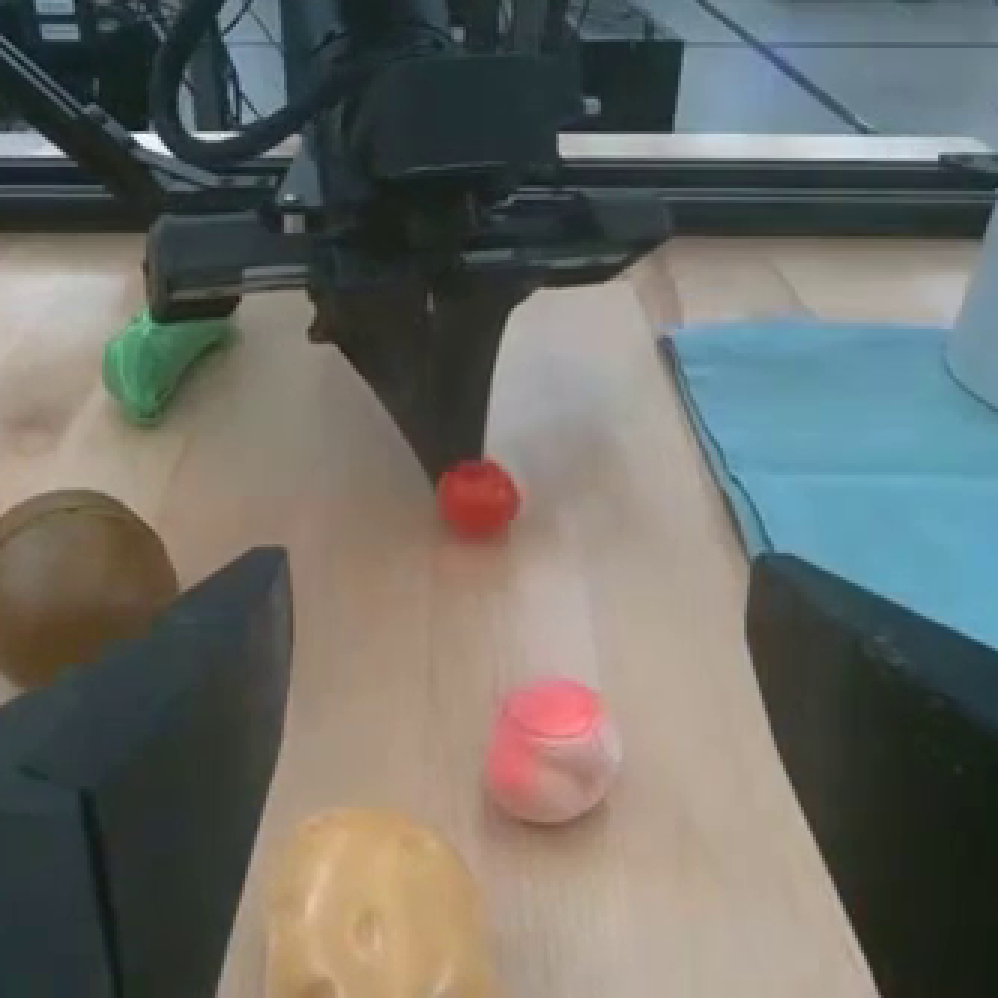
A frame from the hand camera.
More than 4.6 centimeters wide: is that true of the round red toy tomato near column 479, row 494? Write 1 for yes and 0 for no. -> 0
What is the distance between the camera and the tan potato near column 372, row 909 in centimetres? Roughly is fine. -> Approx. 18 centimeters.
Straight-line distance, the round red toy tomato near column 479, row 494 to the tan potato near column 372, row 909 in centimetres? Roughly is fine. -> Approx. 16 centimeters.
Work out how far the round red toy tomato near column 479, row 494 is from the camera's viewpoint. In centimetres, please. Roughly is fine. -> Approx. 31 centimeters.
